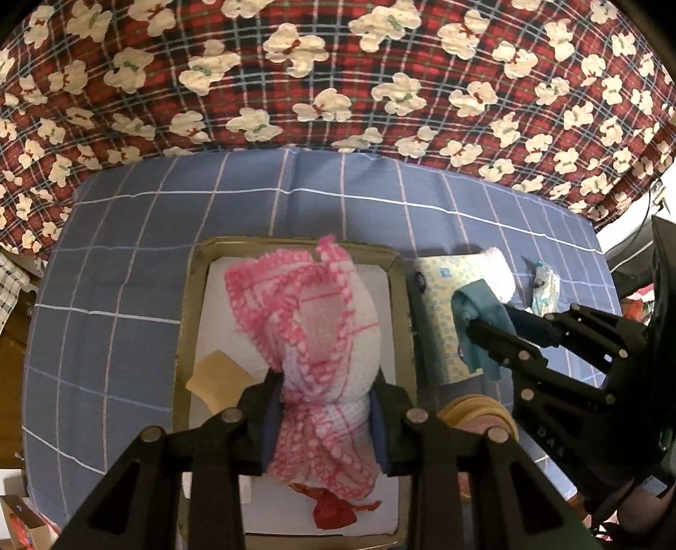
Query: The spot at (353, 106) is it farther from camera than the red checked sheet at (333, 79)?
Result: Yes.
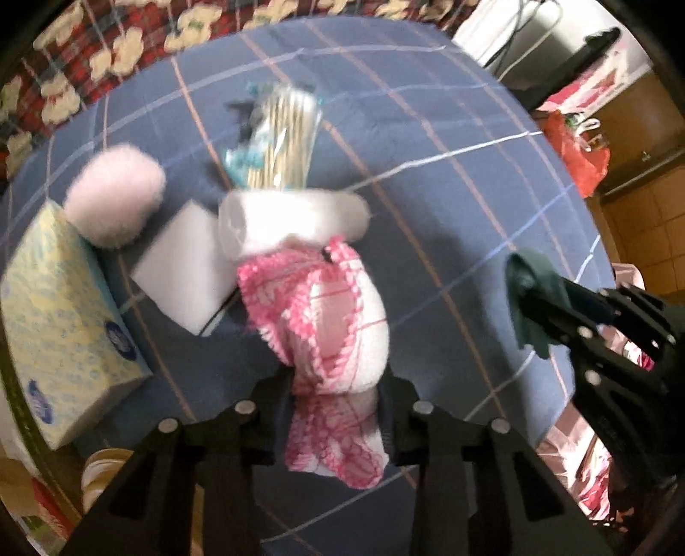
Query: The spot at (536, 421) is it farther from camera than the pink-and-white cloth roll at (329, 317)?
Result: Yes.
